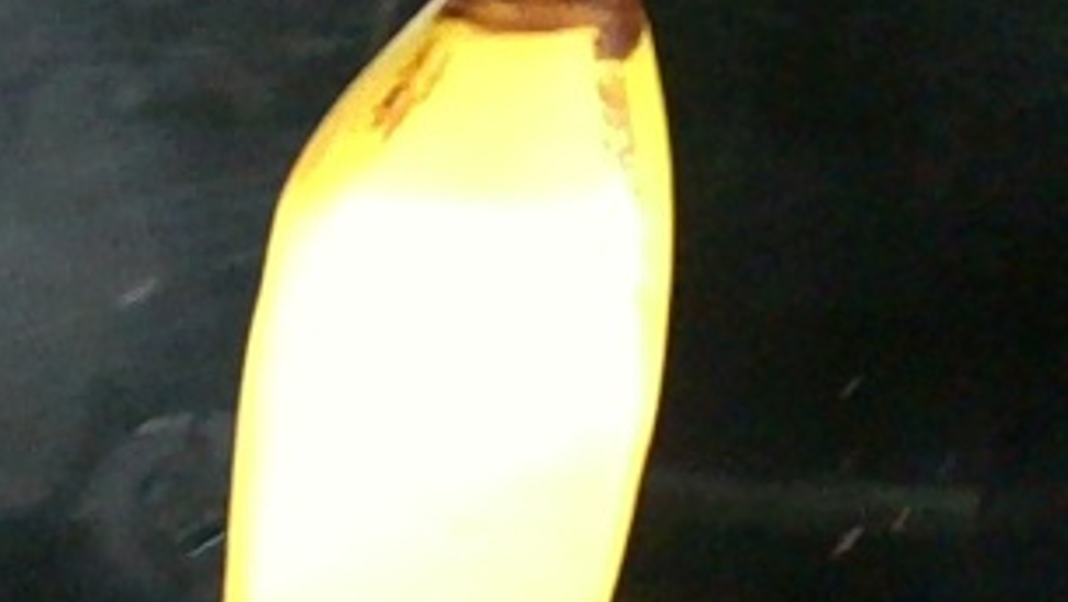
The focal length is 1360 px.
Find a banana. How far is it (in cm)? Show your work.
Position in the image: (460, 316)
Edge pixels: (236, 470), (628, 519)
Size in pixels = sqrt((628 - 236)**2 + (519 - 470)**2) = 395 px
Physical size ~ 3.3 cm
Distance from the camera = focal length * physical size / size in pixels = 1360 * 3.3 / 395 = 11.4 cm
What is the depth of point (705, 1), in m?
0.163
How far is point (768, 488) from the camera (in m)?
0.188
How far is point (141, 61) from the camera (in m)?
0.165
